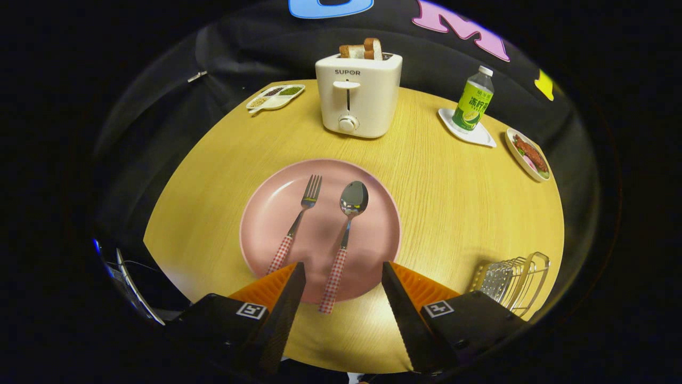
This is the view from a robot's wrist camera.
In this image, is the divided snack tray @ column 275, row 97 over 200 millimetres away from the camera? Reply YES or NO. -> YES
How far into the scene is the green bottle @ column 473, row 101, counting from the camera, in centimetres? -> 22.1 centimetres
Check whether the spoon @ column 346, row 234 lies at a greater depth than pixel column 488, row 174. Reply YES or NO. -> NO
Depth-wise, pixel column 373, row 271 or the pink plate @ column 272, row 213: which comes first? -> pixel column 373, row 271
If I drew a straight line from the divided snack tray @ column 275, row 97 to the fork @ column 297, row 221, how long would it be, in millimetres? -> 450 millimetres
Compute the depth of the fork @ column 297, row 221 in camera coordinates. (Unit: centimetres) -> 21.8 centimetres
